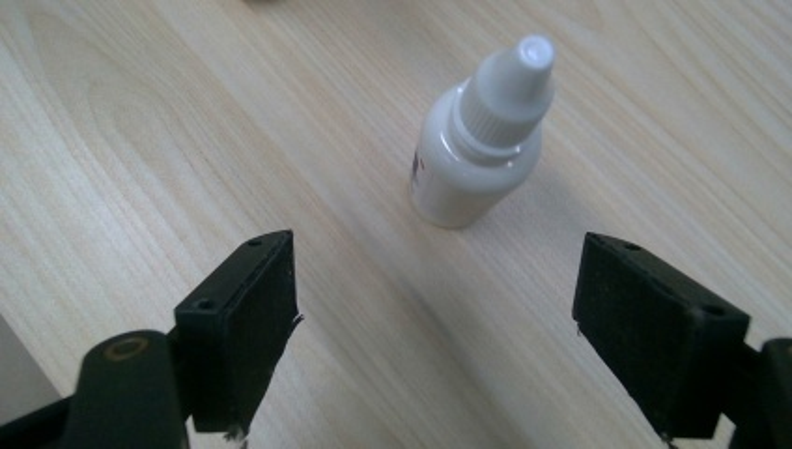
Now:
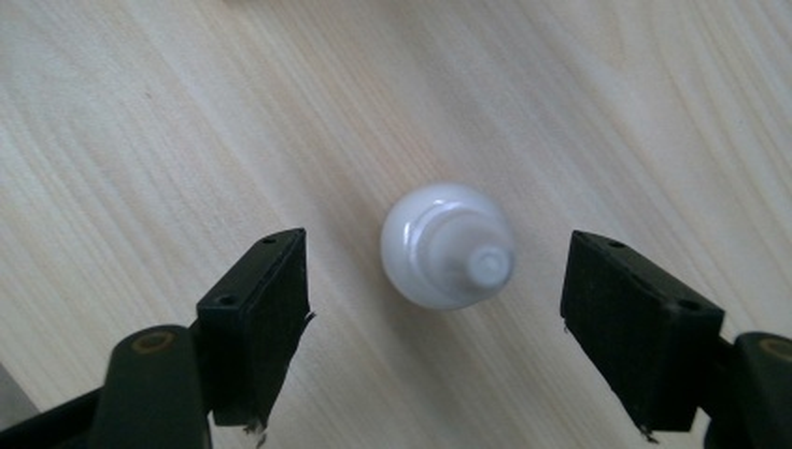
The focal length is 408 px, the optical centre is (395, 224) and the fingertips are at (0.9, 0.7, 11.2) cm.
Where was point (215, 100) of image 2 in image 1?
[247, 88]
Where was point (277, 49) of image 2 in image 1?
[300, 42]
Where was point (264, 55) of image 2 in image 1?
[288, 47]
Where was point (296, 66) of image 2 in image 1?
[317, 54]
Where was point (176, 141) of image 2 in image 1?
[212, 126]
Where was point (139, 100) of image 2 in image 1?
[177, 94]
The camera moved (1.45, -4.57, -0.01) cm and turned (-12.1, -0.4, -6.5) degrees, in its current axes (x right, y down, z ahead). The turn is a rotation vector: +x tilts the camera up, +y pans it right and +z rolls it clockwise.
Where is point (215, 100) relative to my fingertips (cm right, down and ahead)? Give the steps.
Same point in image 1: (247, 88)
Lens distortion: small
With the camera's turn undone = (247, 88) rotated by (12.1, 0.4, 6.5) degrees = (258, -34)
Disparity in y = -34 − 100 = -134 px
Pixels from centre = -34 − 224 = -258 px
Depth = (focal length × move down − pixels from centre × move ahead) / disparity = (408 × (-4.57) − (-258) × (-0.01)) / (-134) = (-1864.56 − 2.58) / (-134) = -1867.14 / (-134) = 13.9 cm
Right of the camera = (x − centre x) × depth / focal length = (215 − 395) × 13.9 / 408 = -6.1 cm
Down from the camera = (y − centre y) × depth / focal length = (100 − 224) × 13.9 / 408 = -4.2 cm
Offset = (right, down, depth) − fingertips = (-6.1, -4.2, 13.9) − (0.9, 0.7, 11.2) = (-7.0, -4.9, 2.7) cm
Between the fingers? no
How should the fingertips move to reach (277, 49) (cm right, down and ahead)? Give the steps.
Same point in image 1: (300, 42)
Lens distortion: small
With the camera's turn undone = (300, 42) rotated by (12.1, 0.4, 6.5) degrees = (320, -85)
Disparity in y = -85 − 49 = -134 px
Pixels from centre = -85 − 224 = -309 px
Depth = (focal length × move down − pixels from centre × move ahead) / disparity = (408 × (-4.57) − (-309) × (-0.01)) / (-134) = (-1864.56 − 3.09) / (-134) = -1867.65 / (-134) = 13.9 cm
Right of the camera = (x − centre x) × depth / focal length = (277 − 395) × 13.9 / 408 = -4.0 cm
Down from the camera = (y − centre y) × depth / focal length = (49 − 224) × 13.9 / 408 = -6.0 cm
Offset = (right, down, depth) − fingertips = (-4.0, -6.0, 13.9) − (0.9, 0.7, 11.2) = (-4.9, -6.7, 2.7) cm
Between the fingers? no
